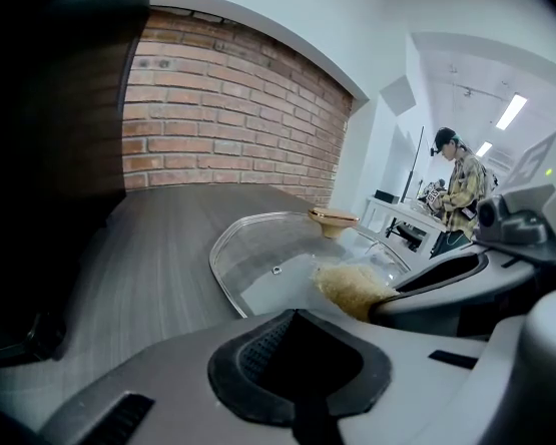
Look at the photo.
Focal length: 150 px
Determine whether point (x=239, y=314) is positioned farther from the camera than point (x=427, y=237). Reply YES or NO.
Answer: NO
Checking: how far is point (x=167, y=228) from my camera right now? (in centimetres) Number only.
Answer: 23.5
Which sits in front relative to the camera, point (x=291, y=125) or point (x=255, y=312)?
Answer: point (x=255, y=312)
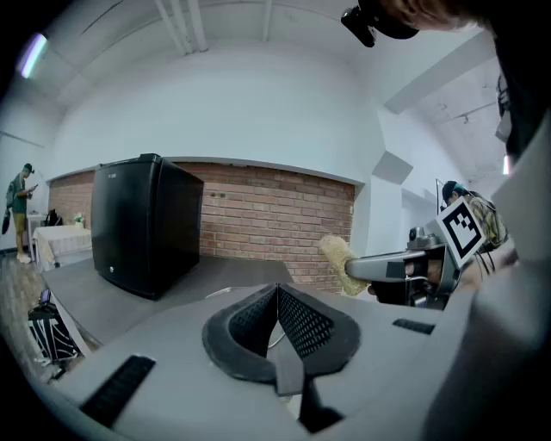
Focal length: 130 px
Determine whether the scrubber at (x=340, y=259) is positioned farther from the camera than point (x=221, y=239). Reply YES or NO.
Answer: NO
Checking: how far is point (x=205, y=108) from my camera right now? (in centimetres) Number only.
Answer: 69.3
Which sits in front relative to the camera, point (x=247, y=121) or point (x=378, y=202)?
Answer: point (x=247, y=121)
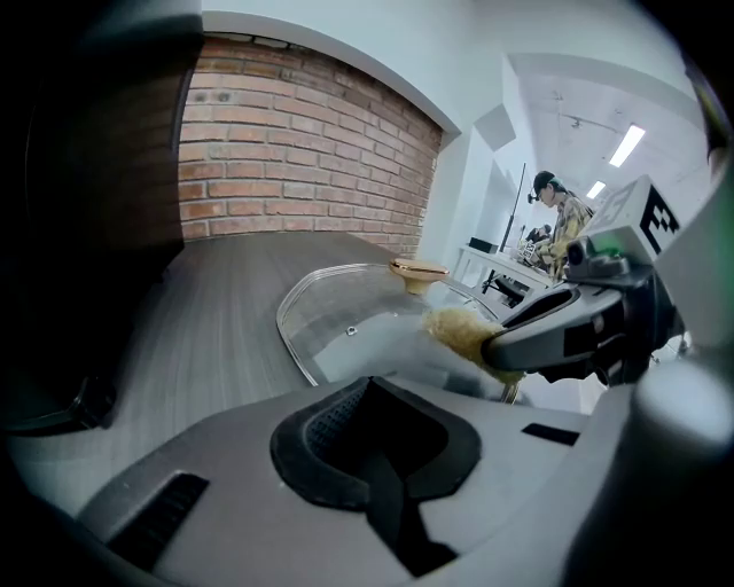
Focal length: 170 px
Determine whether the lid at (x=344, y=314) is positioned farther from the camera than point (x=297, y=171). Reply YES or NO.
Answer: NO
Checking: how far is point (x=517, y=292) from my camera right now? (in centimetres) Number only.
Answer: 156.9
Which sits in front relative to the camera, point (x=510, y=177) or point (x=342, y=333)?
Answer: point (x=342, y=333)
